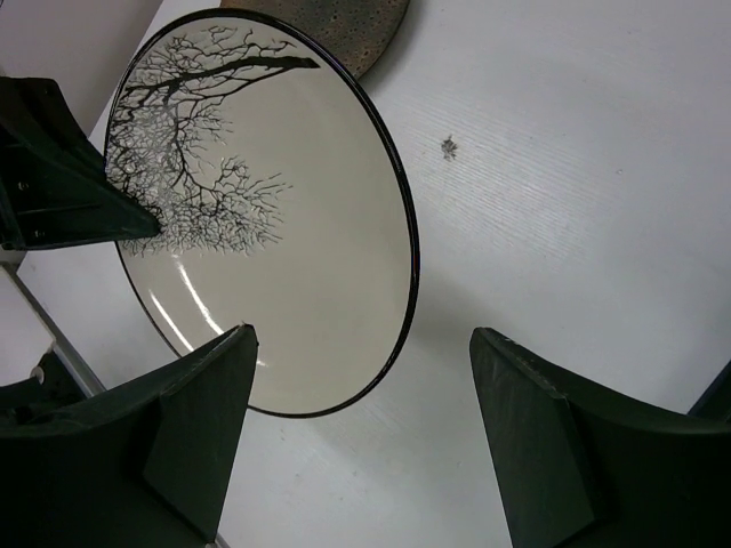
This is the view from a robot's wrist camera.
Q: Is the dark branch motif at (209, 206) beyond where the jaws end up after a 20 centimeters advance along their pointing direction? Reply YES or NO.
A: NO
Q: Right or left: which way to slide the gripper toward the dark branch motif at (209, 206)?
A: left
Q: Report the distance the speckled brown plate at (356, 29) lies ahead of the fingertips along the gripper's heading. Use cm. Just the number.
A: 40.9
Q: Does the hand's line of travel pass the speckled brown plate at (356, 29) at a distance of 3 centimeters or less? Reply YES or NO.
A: NO
